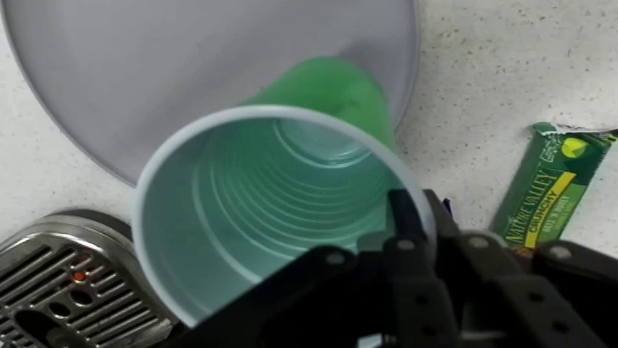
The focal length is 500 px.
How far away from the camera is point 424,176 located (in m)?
0.354

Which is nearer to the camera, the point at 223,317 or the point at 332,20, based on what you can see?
the point at 223,317

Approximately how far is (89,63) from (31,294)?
214mm

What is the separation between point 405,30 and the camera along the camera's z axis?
295 mm

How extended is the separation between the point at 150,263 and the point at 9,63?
0.864 feet

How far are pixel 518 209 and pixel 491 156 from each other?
1.61 inches

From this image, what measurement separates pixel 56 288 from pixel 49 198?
7.4 centimetres

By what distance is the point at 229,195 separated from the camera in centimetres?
19.5

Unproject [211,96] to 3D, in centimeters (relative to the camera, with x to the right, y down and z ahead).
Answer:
(-6.5, -5.2, 33.6)

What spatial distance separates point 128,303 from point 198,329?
345 millimetres

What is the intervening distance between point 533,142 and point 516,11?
0.282 ft

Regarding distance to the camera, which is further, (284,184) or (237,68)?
(237,68)

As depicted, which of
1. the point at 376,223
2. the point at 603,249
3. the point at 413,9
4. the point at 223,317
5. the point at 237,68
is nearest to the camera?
the point at 223,317

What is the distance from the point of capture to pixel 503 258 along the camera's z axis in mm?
120

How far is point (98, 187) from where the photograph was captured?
15.46 inches

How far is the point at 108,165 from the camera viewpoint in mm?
361

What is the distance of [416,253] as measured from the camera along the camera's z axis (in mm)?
123

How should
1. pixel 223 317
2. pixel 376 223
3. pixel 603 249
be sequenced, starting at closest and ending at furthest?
pixel 223 317, pixel 376 223, pixel 603 249

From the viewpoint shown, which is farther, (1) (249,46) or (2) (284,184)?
(1) (249,46)

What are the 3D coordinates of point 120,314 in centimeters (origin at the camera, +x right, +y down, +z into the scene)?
(-15.5, 11.5, 41.7)

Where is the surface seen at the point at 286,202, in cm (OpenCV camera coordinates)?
(-1.0, 1.3, 21.9)

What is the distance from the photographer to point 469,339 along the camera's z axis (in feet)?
0.317

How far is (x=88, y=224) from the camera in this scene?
0.387 meters
